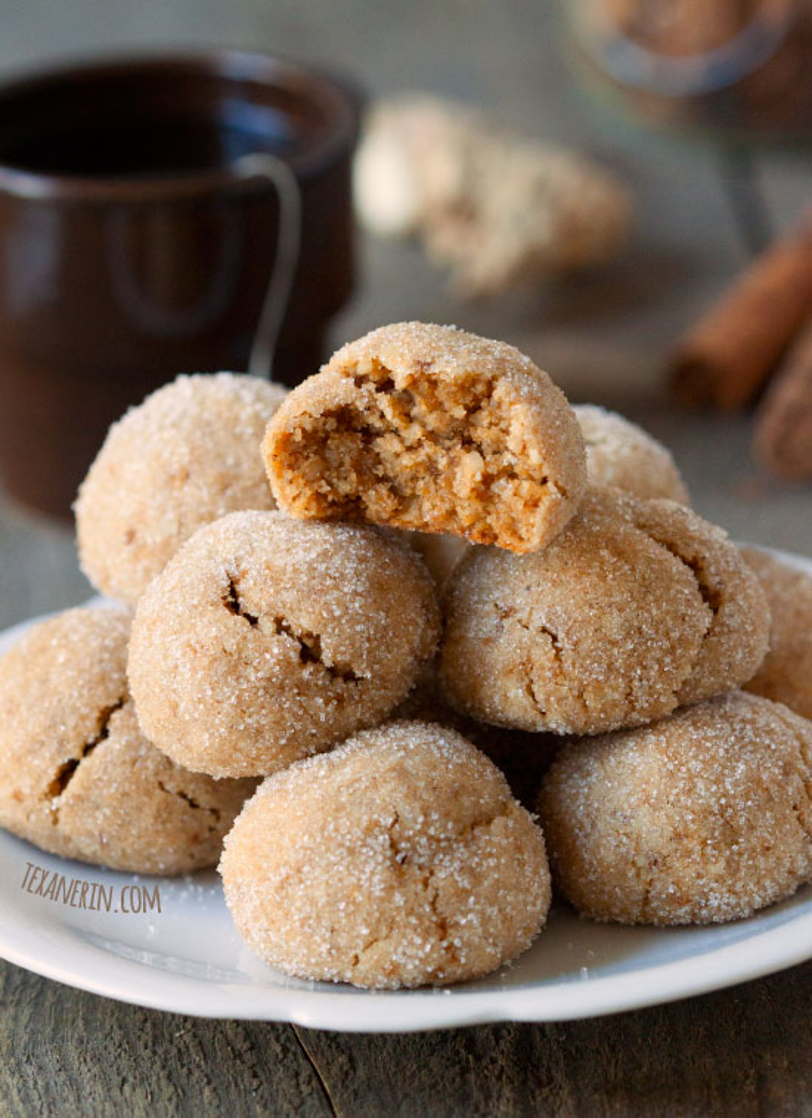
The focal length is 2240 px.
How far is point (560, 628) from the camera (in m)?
0.29
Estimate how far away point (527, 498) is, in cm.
28.7
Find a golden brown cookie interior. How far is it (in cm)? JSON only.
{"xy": [430, 445], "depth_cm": 29.3}
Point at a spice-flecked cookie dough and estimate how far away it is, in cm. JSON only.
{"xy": [389, 864], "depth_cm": 27.8}
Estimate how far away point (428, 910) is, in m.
0.28
